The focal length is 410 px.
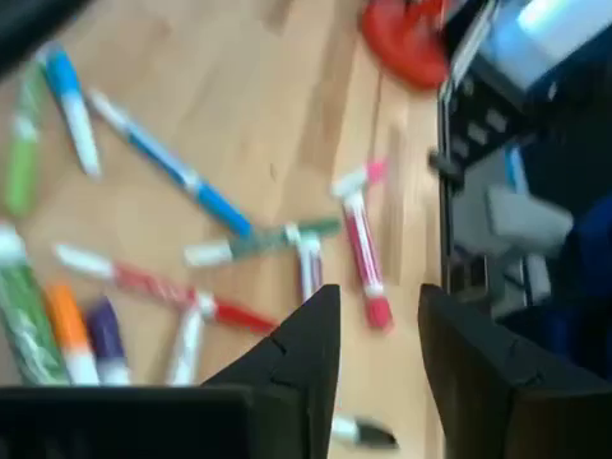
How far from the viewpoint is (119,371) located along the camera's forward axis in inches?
8.69

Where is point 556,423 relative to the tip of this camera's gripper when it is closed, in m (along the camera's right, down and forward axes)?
(0.010, 0.004, -0.061)

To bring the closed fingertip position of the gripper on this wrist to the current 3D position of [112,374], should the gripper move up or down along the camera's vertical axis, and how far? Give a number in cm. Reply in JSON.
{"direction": "down", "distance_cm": 5.4}

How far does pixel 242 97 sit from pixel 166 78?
0.210 ft

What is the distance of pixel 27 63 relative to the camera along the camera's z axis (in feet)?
0.909

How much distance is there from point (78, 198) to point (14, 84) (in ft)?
0.270

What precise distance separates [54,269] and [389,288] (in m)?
0.246

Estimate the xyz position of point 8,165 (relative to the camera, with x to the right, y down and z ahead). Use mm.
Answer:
(-166, -36, 246)

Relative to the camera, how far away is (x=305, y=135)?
38.8cm

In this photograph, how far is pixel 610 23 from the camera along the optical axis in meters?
2.430

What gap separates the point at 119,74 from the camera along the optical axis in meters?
0.311

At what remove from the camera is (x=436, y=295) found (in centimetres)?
9.5

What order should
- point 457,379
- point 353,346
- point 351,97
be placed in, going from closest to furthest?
point 457,379, point 353,346, point 351,97

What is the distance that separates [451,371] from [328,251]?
262 mm

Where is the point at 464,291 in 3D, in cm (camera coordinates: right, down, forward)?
(14.7, 5.7, 37.0)

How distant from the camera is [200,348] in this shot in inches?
10.05

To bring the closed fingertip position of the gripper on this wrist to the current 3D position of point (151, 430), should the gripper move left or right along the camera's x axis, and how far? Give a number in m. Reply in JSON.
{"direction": "left", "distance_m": 0.034}

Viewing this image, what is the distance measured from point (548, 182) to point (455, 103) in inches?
77.92

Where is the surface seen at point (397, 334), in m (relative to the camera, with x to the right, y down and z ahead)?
(0.077, 0.089, 0.342)

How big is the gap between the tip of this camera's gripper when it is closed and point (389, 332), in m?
0.246

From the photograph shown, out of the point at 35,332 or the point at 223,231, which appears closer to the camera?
the point at 35,332

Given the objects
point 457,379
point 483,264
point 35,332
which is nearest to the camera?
point 457,379

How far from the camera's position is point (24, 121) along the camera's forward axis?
0.829 feet

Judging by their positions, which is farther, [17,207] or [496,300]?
[496,300]

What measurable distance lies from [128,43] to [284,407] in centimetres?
34.9

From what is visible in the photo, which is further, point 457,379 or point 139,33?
point 139,33

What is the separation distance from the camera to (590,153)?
2102 millimetres
